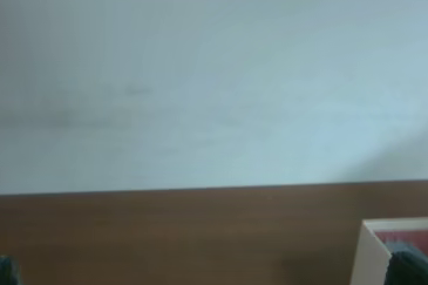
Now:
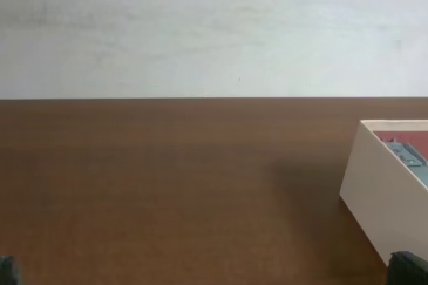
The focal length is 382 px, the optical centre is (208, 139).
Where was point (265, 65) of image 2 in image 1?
[271, 154]
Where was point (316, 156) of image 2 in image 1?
[324, 249]
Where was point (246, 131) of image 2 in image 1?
[255, 223]
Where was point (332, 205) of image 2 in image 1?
out of view
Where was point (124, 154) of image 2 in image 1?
[138, 251]
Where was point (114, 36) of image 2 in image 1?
[128, 133]
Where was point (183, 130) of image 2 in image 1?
[194, 223]
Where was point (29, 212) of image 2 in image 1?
out of view
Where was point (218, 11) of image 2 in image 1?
[225, 108]
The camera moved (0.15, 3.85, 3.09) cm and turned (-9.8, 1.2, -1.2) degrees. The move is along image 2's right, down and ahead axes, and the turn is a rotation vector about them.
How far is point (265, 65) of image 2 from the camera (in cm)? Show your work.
Same point in image 1: (271, 154)
Lens distortion: small
Without the rotation = (271, 154) rotated by (9.8, -1.2, 1.2) degrees = (264, 90)
Shift in y = 90 − 65 = 25 px
Pixels from centre = 90 − 139 = -49 px
Depth = (focal length × move down − pixels from centre × move ahead) ÷ shift = (382 × 3.85 − (-49) × 3.09) ÷ 25 = (1470.7 − (-151.41)) ÷ 25 = 1622.11 ÷ 25 = 64.9 cm
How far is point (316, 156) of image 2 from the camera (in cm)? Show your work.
Same point in image 1: (324, 249)
Lens distortion: small
Without the rotation = (324, 249) rotated by (9.8, -1.2, 1.2) degrees = (310, 183)
Shift in y = 183 − 156 = 27 px
Pixels from centre = 183 − 139 = 44 px
Depth = (focal length × move down − pixels from centre × move ahead) ÷ shift = (382 × 3.85 − 44 × 3.09) ÷ 27 = (1470.7 − 135.96) ÷ 27 = 1334.74 ÷ 27 = 49.4 cm
